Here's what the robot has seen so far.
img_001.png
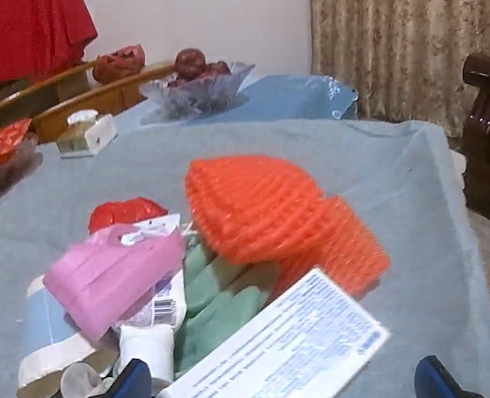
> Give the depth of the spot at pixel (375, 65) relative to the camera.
Somewhere near 206.0cm.
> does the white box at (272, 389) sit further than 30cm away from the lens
No
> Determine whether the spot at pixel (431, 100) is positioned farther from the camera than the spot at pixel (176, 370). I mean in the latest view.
Yes
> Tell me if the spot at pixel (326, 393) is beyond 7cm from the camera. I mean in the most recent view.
Yes
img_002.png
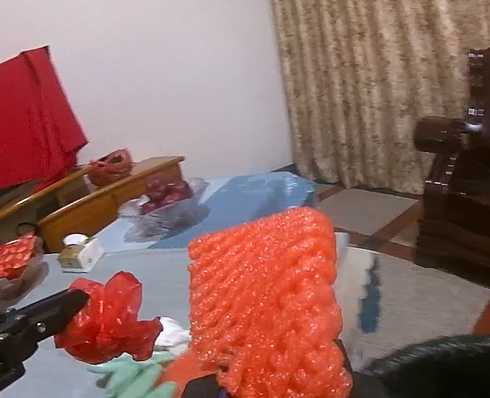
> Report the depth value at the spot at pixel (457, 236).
Approximately 107.5cm.
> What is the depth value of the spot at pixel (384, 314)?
The depth is 104.8cm.
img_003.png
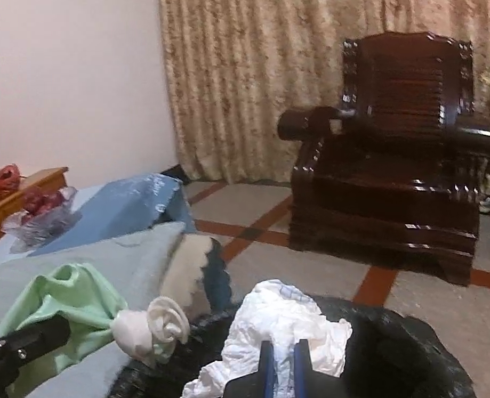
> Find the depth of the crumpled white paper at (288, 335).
Roughly 11.7cm.
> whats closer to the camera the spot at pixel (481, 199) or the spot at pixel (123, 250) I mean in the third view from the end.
The spot at pixel (123, 250) sits closer.
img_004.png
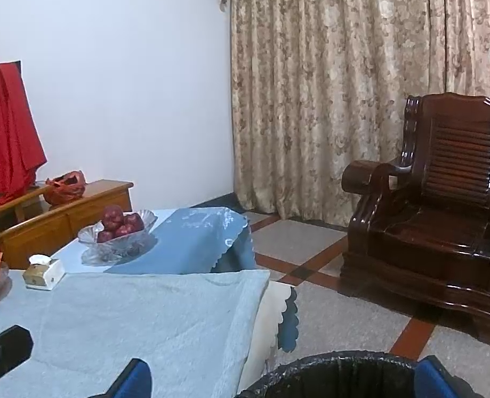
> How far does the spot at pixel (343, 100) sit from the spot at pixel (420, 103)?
I'd say 62.4cm.
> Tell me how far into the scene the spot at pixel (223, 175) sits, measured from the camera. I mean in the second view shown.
Maybe 244.5cm.
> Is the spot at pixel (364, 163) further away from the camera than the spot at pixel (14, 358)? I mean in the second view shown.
Yes
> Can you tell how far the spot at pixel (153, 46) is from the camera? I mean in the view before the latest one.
That's 251.5cm.
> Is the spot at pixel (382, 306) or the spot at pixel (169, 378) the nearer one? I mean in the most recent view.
The nearer one is the spot at pixel (169, 378).
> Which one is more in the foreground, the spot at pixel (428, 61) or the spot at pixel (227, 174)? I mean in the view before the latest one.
The spot at pixel (428, 61).
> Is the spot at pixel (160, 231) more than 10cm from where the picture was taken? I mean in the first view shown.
Yes
